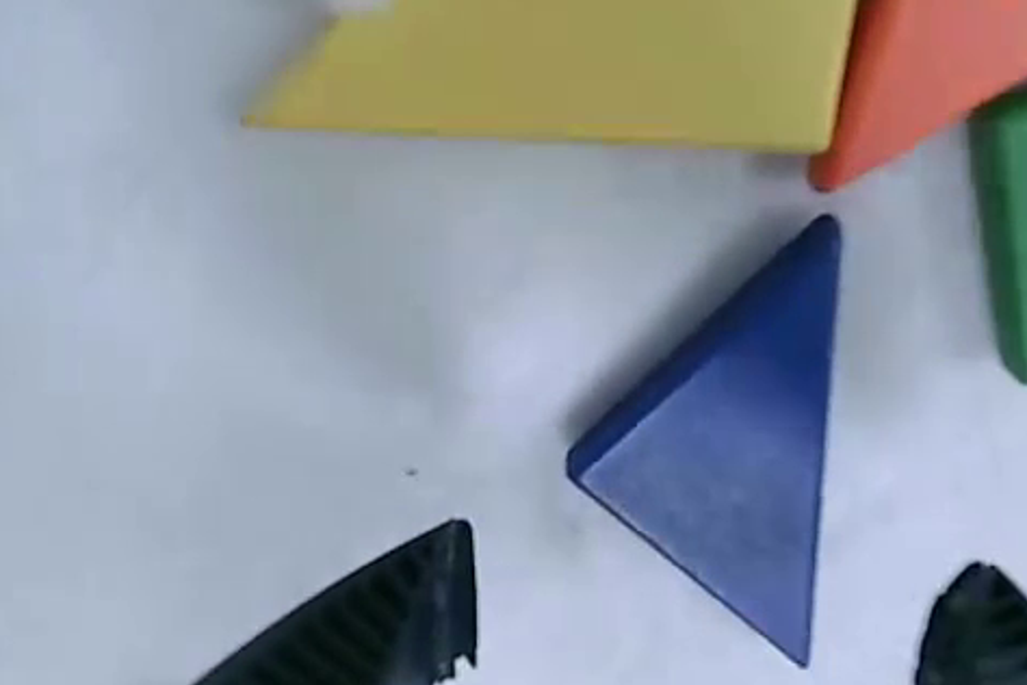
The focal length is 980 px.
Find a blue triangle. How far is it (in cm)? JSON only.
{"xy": [726, 447], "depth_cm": 15.5}
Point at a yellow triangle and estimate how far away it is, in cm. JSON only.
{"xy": [607, 3], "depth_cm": 12.2}
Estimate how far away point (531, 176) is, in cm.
14.2
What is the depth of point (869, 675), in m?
0.19
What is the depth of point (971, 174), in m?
0.14
